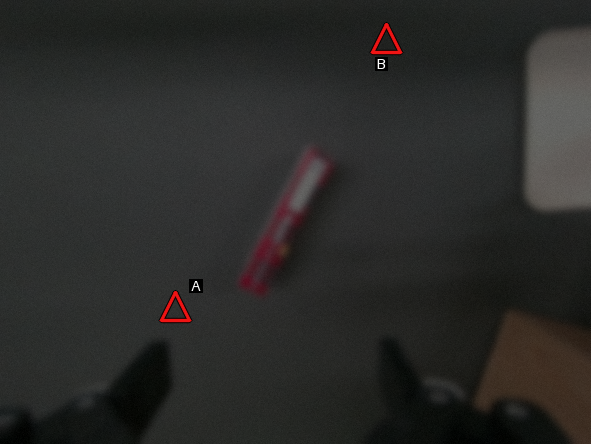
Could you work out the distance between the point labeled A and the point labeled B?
0.52m
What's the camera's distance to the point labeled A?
0.58m
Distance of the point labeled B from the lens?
0.52m
